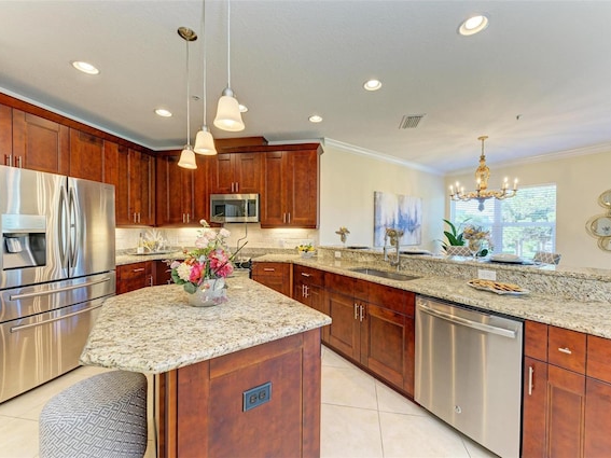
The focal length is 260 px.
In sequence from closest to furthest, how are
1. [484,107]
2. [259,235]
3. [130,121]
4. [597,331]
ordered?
[597,331], [484,107], [130,121], [259,235]

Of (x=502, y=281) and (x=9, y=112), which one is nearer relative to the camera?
(x=502, y=281)

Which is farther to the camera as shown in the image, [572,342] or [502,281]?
[502,281]

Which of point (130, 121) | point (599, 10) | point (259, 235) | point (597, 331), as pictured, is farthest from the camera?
point (259, 235)

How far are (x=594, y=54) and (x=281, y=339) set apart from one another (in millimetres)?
2901

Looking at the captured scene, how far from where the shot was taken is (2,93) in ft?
7.82

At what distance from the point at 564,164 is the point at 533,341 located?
15.6ft

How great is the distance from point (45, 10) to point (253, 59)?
1.22 metres

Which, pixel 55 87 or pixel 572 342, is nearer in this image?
pixel 572 342

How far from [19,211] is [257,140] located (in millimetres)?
2535

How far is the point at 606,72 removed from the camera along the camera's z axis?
6.68 ft

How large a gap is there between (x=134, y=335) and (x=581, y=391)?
6.73 feet

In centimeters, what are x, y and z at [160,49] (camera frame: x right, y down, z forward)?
(-104, -130, 195)

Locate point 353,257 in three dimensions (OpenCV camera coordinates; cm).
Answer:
(64, 36, 338)

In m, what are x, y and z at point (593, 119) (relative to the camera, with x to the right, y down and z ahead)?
(3.42, -1.30, 2.96)

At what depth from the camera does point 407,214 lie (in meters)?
5.21

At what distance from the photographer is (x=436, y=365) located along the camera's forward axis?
1.80m

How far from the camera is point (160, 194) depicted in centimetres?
422

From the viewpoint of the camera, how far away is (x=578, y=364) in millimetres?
1222

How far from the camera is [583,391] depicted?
1.21 meters

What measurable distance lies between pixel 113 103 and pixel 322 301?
10.2 feet

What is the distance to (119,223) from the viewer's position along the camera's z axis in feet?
11.7

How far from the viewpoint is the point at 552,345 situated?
4.26 ft
